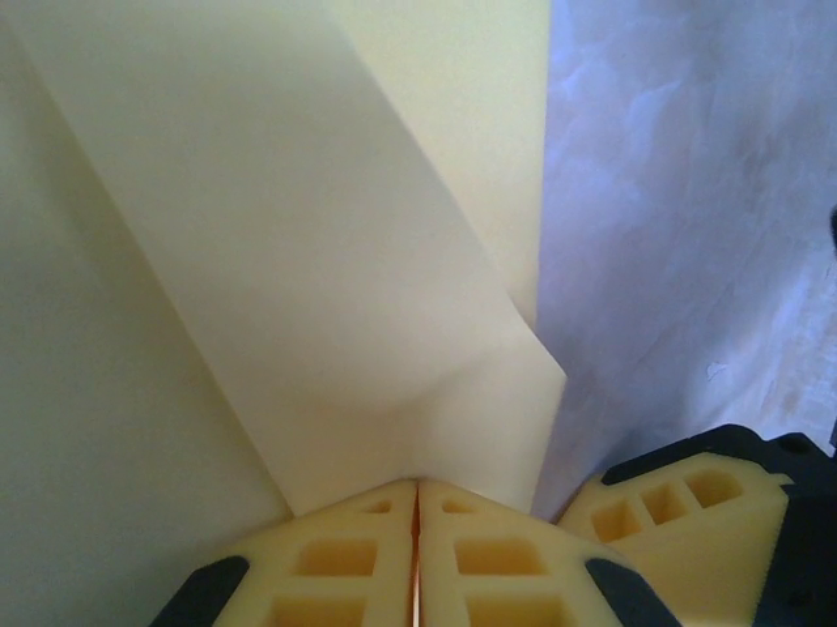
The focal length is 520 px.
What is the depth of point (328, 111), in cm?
6.5
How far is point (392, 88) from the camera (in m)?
0.070
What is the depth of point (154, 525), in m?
0.065
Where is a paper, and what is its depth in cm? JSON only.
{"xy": [335, 290], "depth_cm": 7.1}
